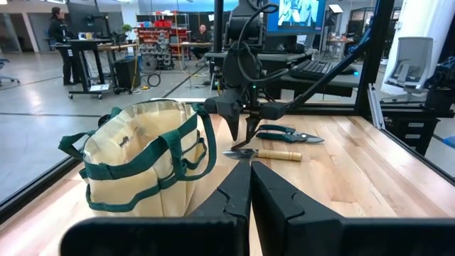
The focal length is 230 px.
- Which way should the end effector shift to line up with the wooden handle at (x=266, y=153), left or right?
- right
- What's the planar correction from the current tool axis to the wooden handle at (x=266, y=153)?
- Move 2.7 in right and 6.5 in down.
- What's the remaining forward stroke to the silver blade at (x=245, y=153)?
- Around 14.8 in forward.
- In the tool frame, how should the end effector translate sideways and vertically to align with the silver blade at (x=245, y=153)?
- You'd move 1.0 in right and 6.8 in down.
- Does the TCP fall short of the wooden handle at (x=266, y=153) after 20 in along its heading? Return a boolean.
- False
